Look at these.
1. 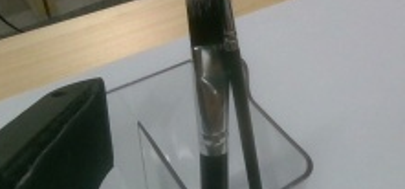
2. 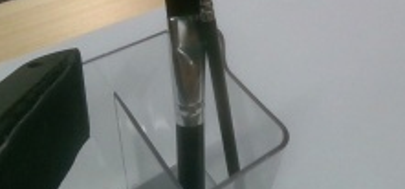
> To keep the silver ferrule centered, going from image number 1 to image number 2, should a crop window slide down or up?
up
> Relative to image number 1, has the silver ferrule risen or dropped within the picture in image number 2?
risen
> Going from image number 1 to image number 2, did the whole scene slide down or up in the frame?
up
